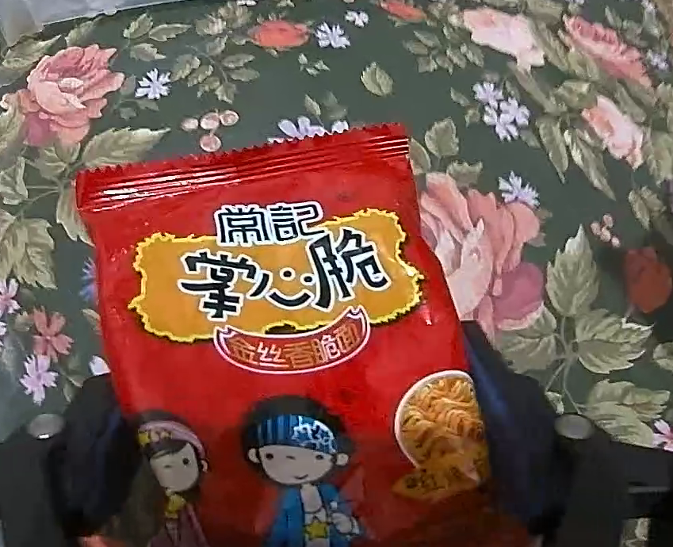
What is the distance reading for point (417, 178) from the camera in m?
0.152

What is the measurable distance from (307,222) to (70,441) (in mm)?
71

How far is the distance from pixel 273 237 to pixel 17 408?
0.289ft

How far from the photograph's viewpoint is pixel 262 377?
0.092 m

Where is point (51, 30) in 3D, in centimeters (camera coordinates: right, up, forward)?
(-13.1, 10.7, 17.4)

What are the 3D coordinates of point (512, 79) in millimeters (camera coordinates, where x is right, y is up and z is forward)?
(74, 78, 181)

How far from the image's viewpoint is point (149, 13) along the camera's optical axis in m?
0.180

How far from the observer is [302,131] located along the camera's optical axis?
0.507 feet

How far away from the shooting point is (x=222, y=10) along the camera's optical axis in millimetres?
185

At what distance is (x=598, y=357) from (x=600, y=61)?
0.510 ft

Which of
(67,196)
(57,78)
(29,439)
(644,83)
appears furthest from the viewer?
(644,83)

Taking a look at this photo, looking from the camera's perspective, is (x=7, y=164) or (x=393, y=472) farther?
(x=7, y=164)

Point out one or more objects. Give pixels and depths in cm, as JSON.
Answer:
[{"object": "yellow label", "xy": [246, 317], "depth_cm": 9.8}]

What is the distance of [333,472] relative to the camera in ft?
0.279

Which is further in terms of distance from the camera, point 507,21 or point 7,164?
point 507,21

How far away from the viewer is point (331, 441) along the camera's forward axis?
88 millimetres

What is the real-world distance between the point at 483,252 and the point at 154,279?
9.6 centimetres

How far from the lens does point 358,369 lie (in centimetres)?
9.6
